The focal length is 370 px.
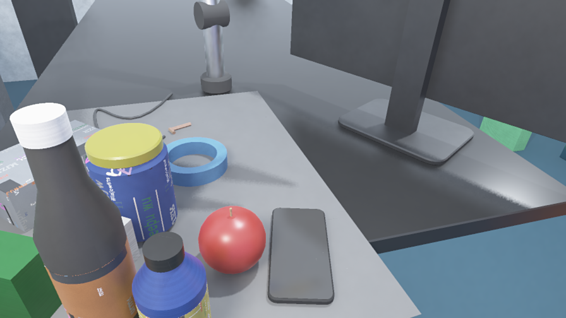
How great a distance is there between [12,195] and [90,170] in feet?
0.387

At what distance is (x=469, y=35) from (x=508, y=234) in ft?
4.861

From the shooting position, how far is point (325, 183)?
0.566 metres

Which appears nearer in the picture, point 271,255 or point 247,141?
point 271,255

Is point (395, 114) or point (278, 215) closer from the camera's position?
point (278, 215)

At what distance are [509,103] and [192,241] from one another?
0.513 m

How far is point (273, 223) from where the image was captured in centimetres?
47.7

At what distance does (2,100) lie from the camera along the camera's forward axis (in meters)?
2.147

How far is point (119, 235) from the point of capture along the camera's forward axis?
285 mm

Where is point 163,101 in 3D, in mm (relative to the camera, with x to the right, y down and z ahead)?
(-254, -123, 788)

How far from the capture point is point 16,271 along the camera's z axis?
32.0 centimetres

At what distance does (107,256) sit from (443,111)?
729mm

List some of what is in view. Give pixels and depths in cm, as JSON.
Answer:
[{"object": "bottle", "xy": [75, 220], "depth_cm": 25.4}, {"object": "jar", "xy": [134, 175], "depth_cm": 39.7}, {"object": "hex key", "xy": [179, 127], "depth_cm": 69.3}]

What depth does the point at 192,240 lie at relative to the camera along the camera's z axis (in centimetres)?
45.9

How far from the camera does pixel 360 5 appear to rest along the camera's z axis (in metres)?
0.686

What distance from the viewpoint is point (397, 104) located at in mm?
679

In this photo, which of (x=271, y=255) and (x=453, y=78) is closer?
(x=271, y=255)

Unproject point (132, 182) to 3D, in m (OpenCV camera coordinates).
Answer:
(-0.162, 0.026, 0.400)
